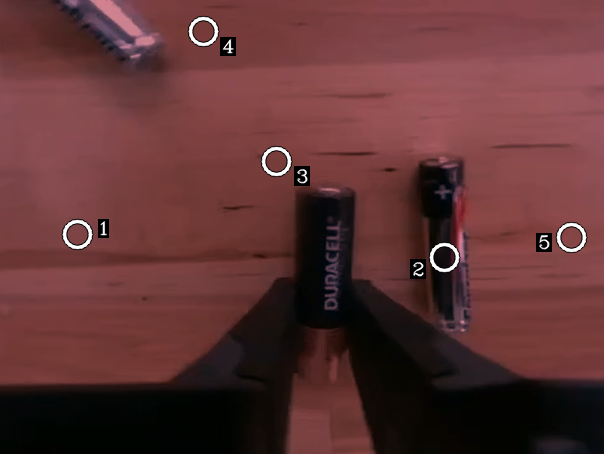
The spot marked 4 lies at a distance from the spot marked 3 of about 3.2 cm.
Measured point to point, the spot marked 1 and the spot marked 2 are 8.8 cm apart.
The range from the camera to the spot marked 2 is 9.7 cm.
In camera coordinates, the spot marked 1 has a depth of 9.7 cm.
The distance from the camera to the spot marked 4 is 8.5 cm.
